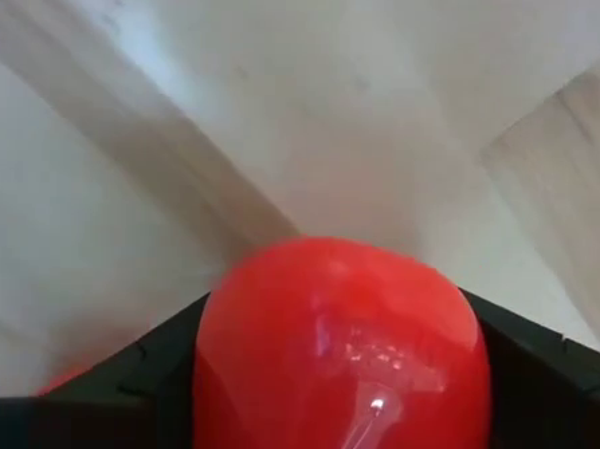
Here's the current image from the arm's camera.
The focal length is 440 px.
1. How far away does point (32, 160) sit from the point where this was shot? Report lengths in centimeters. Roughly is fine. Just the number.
10
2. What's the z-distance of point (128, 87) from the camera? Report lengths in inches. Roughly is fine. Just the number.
4
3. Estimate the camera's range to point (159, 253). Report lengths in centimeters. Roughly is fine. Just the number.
11
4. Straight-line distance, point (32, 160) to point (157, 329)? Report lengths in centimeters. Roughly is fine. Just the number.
5
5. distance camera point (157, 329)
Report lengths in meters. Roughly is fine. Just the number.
0.08
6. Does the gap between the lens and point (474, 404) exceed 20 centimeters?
No
